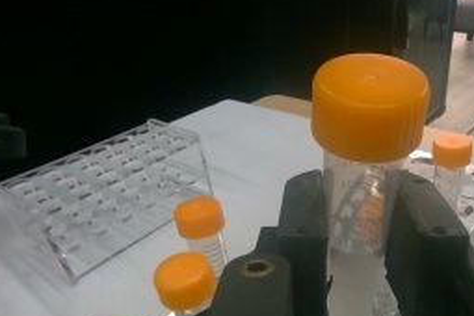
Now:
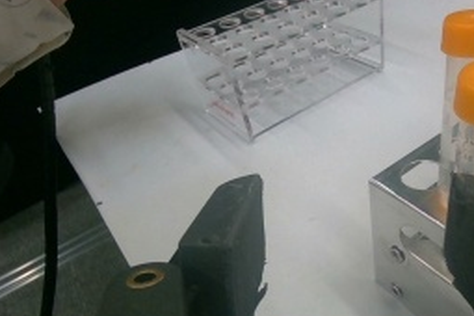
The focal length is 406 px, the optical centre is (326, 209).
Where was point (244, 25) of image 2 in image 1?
[64, 173]
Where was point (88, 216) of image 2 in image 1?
out of view
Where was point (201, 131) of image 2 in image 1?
[21, 276]
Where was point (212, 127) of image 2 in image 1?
[35, 271]
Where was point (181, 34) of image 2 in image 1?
out of view
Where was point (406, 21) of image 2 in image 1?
[240, 147]
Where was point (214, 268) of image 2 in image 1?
on the gripper
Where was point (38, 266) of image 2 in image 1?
out of view
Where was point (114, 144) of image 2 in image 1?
out of view
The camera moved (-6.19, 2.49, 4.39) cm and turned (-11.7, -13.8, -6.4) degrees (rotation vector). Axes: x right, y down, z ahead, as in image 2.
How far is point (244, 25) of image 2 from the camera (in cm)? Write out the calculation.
Same point in image 1: (64, 173)
Lens distortion: small
With the camera's turn undone = (64, 173) rotated by (11.7, 13.8, 6.4) degrees = (187, 73)
Shift in x = 187 - 244 = -57 px
Pixels from centre = 187 - 326 = -139 px
Depth = (focal length · move right - pixels from centre · move ahead) / shift = (406 · (-6.19) - (-139) · 4.39) / (-57) = (-2513.14 - (-610.21)) / (-57) = -1902.93 / (-57) = 33.4 cm
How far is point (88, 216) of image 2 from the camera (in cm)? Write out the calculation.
Same point in image 1: out of view, so can't triangulate
Estimated depth ≈ 134.2 cm
